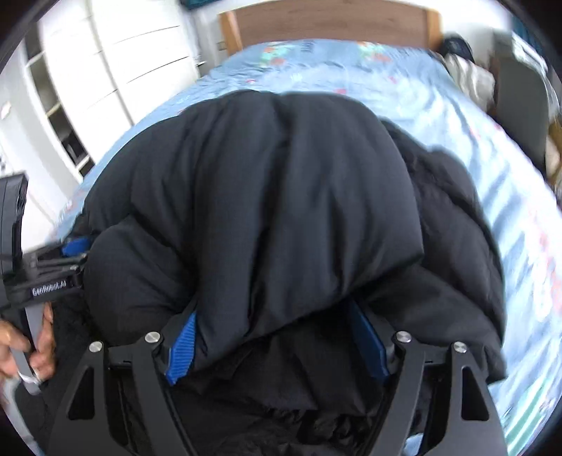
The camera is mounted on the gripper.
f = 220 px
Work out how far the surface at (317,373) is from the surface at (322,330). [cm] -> 2.2
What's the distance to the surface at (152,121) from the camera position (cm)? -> 65.5
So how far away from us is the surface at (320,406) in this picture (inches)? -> 3.0
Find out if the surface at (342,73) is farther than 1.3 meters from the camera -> No
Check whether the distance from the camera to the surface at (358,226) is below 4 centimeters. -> No
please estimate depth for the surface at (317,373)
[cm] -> 8.4
